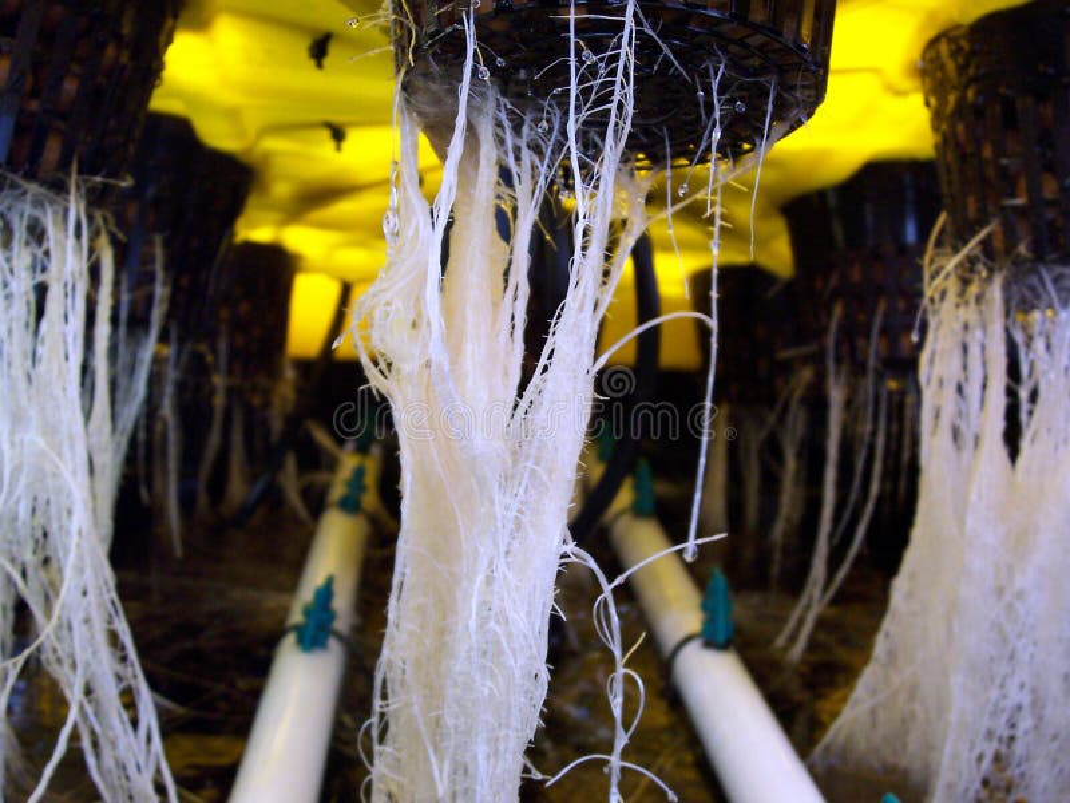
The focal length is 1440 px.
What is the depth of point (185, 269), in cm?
42.8
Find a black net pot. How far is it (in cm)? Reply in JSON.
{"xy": [181, 221], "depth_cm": 42.3}
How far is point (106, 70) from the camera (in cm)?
32.0
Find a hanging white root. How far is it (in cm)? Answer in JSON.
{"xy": [831, 483], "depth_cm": 47.5}
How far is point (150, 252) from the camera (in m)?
0.41
